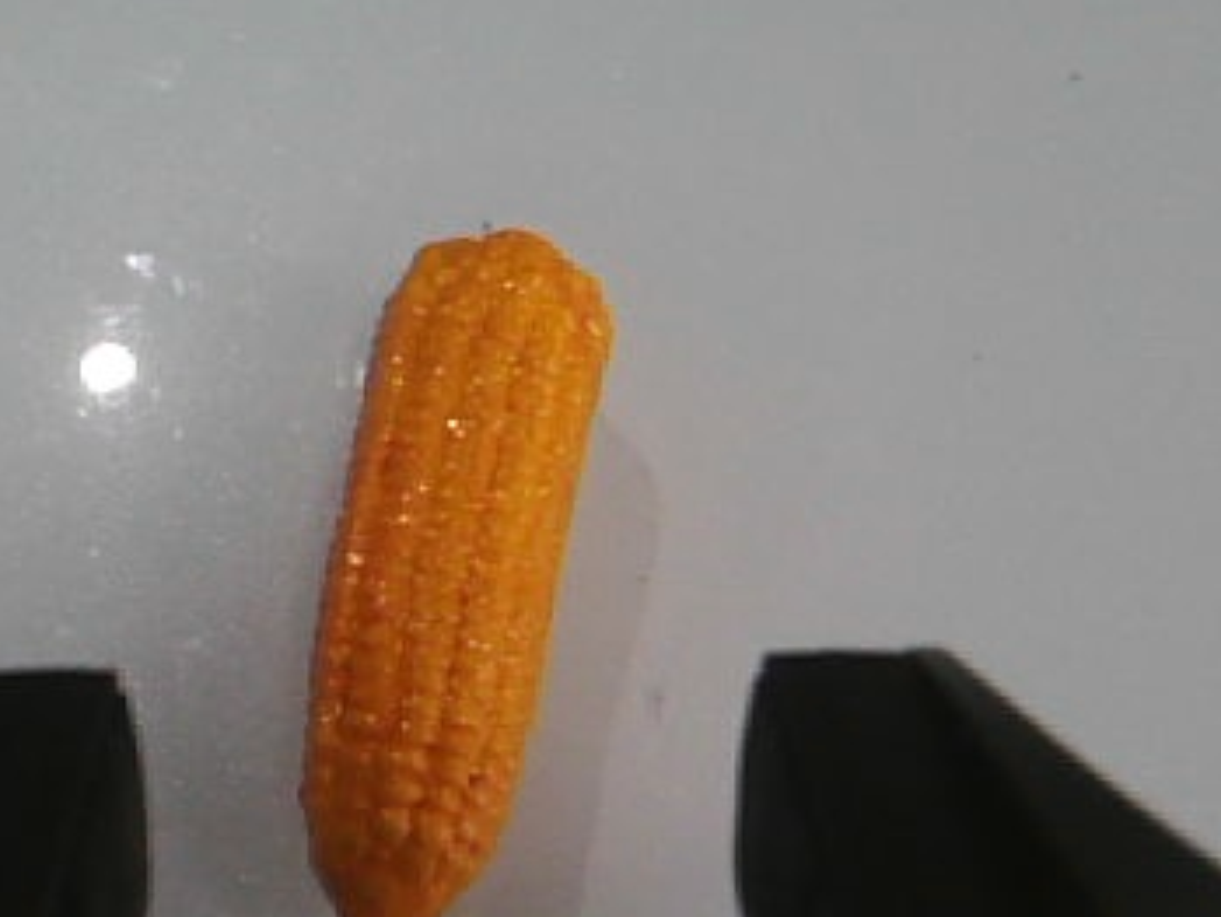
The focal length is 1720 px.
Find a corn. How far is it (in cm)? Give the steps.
Pixel: (495, 334)
Opposite edges: (329, 567), (552, 612)
Size in pixels = √((552 − 329)² + (612 − 567)²) = 227 px
Physical size ≈ 4.1 cm
Depth = focal length × physical size ÷ size in pixels = 1720 × 4.1 ÷ 227 = 31.1 cm
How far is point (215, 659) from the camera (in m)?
0.337
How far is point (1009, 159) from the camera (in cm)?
39.5
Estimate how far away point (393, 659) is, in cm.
29.6
